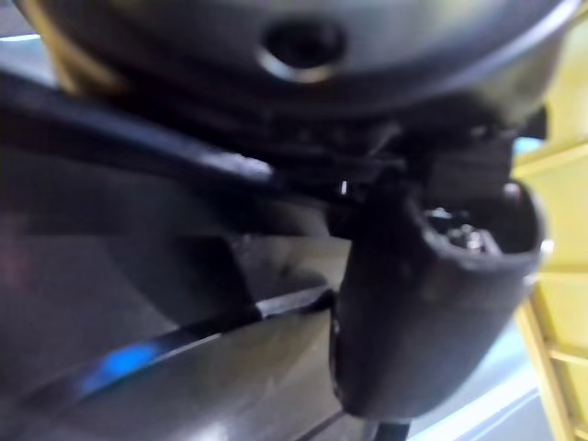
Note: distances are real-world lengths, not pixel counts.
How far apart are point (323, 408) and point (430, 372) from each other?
6.2 cm

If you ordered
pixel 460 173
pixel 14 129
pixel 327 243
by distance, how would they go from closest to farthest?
pixel 14 129 → pixel 460 173 → pixel 327 243

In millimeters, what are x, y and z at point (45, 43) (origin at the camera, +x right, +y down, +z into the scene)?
(-46, -34, 47)

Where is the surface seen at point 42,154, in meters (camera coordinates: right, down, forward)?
(-0.040, -0.012, 0.042)

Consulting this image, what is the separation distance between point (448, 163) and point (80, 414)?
95mm

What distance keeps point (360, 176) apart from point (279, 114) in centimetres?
2.4

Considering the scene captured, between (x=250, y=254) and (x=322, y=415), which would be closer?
(x=250, y=254)

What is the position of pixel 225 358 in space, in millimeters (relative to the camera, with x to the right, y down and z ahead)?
(-23, 35, 77)

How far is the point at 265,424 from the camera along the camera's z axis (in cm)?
9.9

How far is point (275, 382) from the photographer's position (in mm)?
94

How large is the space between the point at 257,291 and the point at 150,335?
0.090 ft

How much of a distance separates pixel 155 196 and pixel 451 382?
0.269ft

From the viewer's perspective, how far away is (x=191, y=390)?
0.073m

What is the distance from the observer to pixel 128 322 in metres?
0.059

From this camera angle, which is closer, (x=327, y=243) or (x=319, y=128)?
(x=319, y=128)

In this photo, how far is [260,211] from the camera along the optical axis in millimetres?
66

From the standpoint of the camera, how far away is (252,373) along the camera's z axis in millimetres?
86

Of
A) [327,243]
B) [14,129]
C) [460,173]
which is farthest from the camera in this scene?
[327,243]

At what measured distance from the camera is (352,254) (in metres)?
0.075

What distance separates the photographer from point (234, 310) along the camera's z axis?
7.4cm

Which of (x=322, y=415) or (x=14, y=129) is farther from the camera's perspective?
(x=322, y=415)

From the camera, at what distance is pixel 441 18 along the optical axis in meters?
0.042

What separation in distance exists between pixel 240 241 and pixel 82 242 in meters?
0.030
